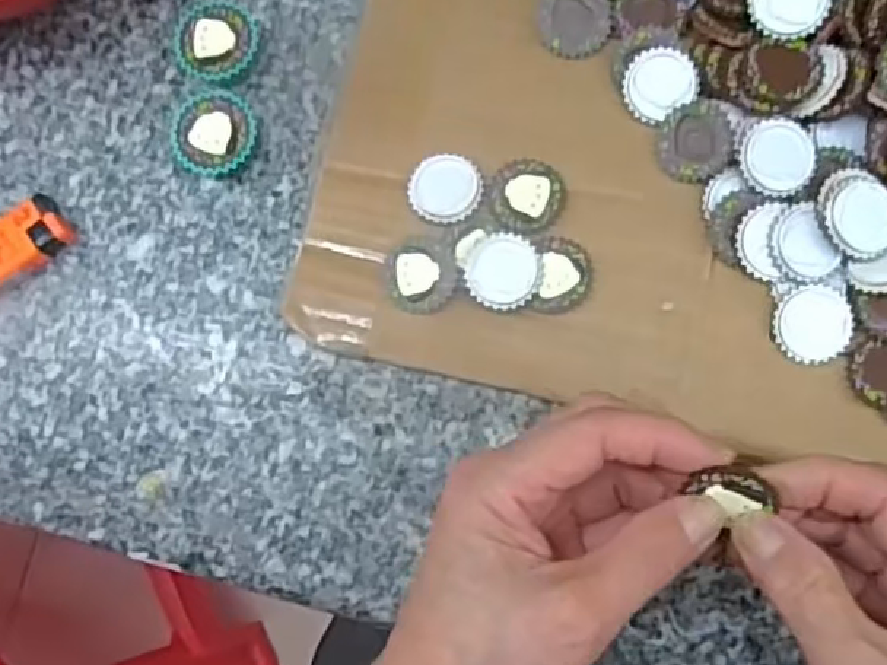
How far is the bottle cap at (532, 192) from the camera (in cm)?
34.9
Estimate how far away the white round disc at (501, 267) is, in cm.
34.1
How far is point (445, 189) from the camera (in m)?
0.348
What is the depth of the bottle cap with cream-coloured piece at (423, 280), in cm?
34.5
